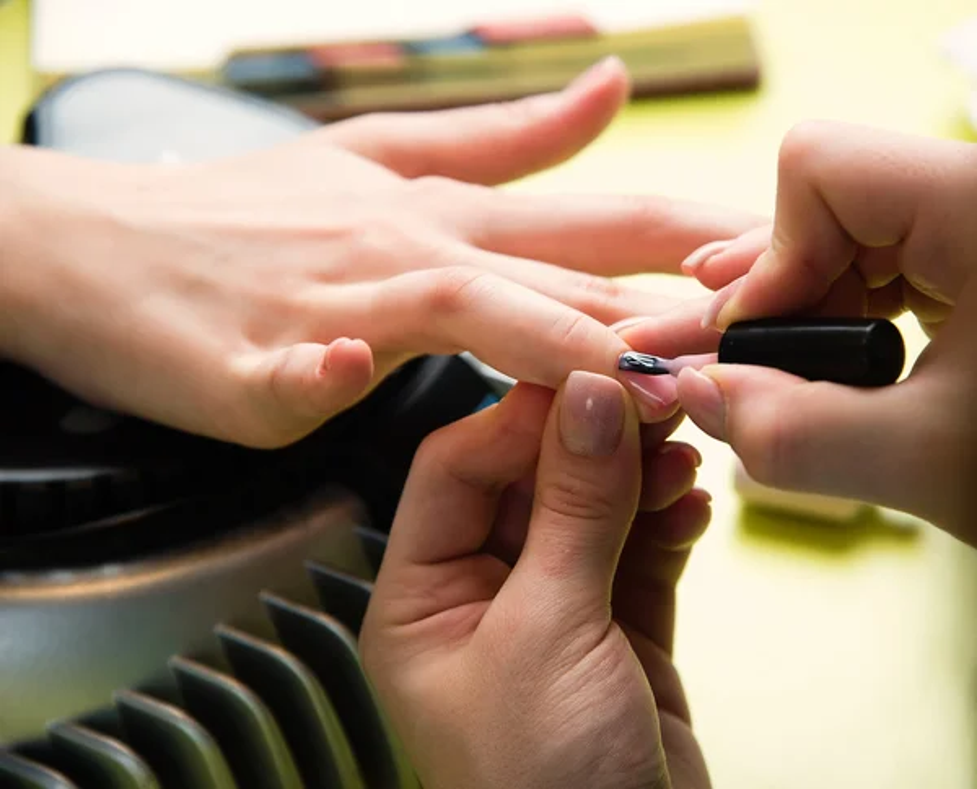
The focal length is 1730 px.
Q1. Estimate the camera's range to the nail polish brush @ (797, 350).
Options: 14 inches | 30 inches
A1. 14 inches

